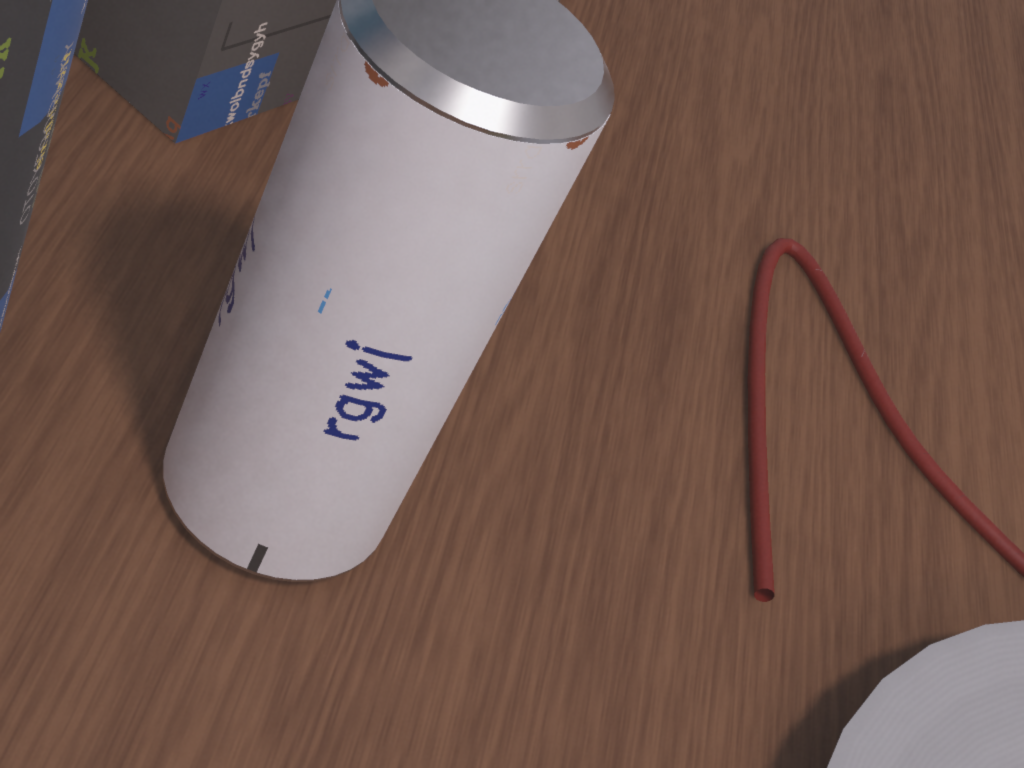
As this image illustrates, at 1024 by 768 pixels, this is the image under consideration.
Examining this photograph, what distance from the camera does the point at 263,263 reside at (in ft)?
1.02

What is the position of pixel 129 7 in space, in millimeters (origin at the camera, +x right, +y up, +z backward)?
(-104, 102, -440)

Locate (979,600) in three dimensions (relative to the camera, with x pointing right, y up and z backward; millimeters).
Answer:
(130, -60, -450)

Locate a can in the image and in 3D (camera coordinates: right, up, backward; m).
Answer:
(378, 271), at (-0.024, 0.020, -0.294)

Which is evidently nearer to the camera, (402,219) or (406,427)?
(402,219)

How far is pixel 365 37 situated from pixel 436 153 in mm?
23

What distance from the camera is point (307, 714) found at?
1.102ft

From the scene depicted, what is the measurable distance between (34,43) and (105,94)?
0.23 metres

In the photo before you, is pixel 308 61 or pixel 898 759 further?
pixel 308 61

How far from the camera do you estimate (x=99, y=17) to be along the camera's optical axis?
44.8 cm

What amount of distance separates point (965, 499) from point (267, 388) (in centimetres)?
23.9

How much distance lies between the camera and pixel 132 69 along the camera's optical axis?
44.8 centimetres

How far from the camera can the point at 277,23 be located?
0.45m

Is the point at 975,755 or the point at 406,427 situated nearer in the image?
the point at 406,427

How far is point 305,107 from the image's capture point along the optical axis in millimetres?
293

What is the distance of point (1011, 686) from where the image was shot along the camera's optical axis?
40.3cm

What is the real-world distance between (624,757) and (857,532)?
0.397 ft

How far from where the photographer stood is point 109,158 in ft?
1.43
